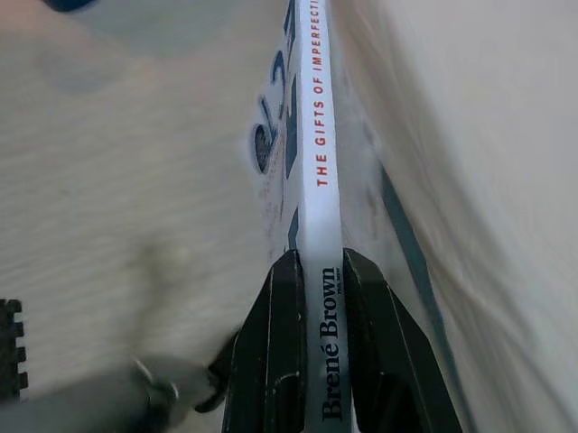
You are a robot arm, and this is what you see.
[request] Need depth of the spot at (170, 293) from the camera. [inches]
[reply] 31.7
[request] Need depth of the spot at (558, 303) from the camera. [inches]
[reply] 9.6
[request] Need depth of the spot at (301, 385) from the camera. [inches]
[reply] 2.5
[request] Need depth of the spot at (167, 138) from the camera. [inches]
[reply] 33.5
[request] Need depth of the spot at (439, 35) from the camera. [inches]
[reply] 13.6
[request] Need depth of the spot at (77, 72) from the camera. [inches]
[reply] 35.5
